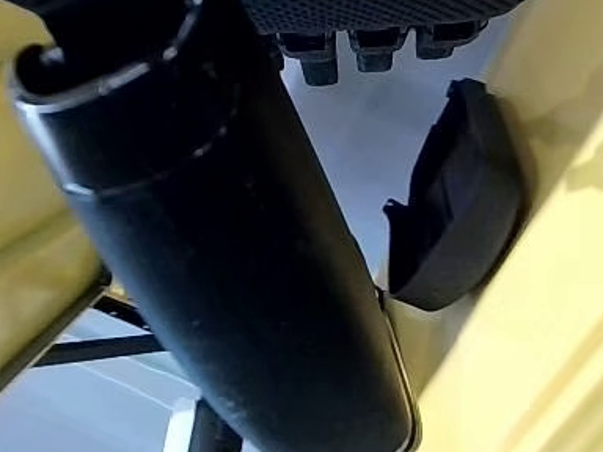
the spot at pixel (352, 309) observed depth (cm) ... 7.3
viewer distance to the spot at pixel (285, 410) (cm) ... 7.7
the spot at pixel (280, 448) depth from viewpoint (cm) ... 8.4
which nearer the spot at pixel (149, 234) vs the spot at pixel (25, 21) ... spot at pixel (149, 234)
